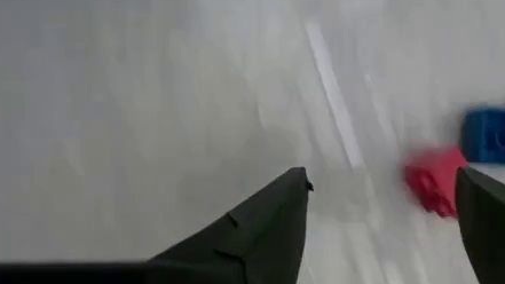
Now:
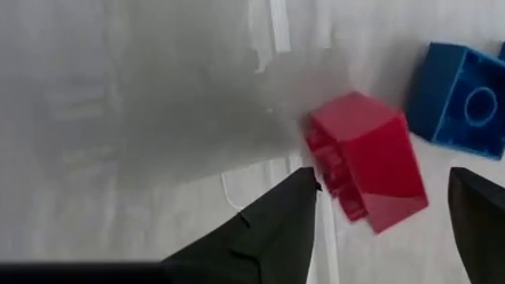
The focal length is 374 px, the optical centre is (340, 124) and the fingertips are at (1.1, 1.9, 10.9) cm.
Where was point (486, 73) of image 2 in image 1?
[504, 119]
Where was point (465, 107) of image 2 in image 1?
[496, 140]
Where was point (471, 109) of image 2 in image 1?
[501, 141]
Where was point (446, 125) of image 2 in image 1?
[488, 153]
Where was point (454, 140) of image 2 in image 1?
[494, 160]
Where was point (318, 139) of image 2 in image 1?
[413, 177]
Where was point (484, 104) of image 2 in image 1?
out of view
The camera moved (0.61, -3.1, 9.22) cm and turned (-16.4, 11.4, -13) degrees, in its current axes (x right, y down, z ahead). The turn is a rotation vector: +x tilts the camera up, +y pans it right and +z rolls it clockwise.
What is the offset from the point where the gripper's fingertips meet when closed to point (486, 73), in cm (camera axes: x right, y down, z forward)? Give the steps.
Same point in image 1: (504, 119)
Lens distortion: small
With the camera's turn undone = (504, 119) rotated by (16.4, -11.4, 13) degrees = (434, 41)
Disparity in x = 434 - 486 = -52 px
Pixels from centre = 434 - 340 = 94 px
Depth = (focal length * move right - pixels from centre * move ahead) / disparity = (374 * 0.61 - 94 * 9.22) / (-52) = (228.14 - 866.68) / (-52) = -638.54 / (-52) = 12.3 cm
Right of the camera = (x - centre x) * depth / focal length = (486 - 340) * 12.3 / 374 = 4.8 cm
Down from the camera = (y - centre y) * depth / focal length = (73 - 124) * 12.3 / 374 = -1.7 cm
From the fingertips = (right, down, depth) - fingertips = (4.8, -1.7, 12.3) - (1.1, 1.9, 10.9) = (3.7, -3.6, 1.4) cm
Between the fingers? no
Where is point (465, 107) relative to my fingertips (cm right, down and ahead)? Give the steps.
Same point in image 1: (496, 140)
Lens distortion: small
With the camera's turn undone = (496, 140) rotated by (16.4, -11.4, 13) degrees = (421, 60)
Disparity in y = 60 - 107 = -47 px
Pixels from centre = 60 - 124 = -64 px
Depth = (focal length * move down - pixels from centre * move ahead) / disparity = (374 * (-3.1) - (-64) * 9.22) / (-47) = (-1159.4 - (-590.08)) / (-47) = -569.32 / (-47) = 12.1 cm
Right of the camera = (x - centre x) * depth / focal length = (465 - 340) * 12.1 / 374 = 4.0 cm
Down from the camera = (y - centre y) * depth / focal length = (107 - 124) * 12.1 / 374 = -0.5 cm
From the fingertips = (right, down, depth) - fingertips = (4.0, -0.5, 12.1) - (1.1, 1.9, 10.9) = (2.9, -2.4, 1.2) cm
Between the fingers? no
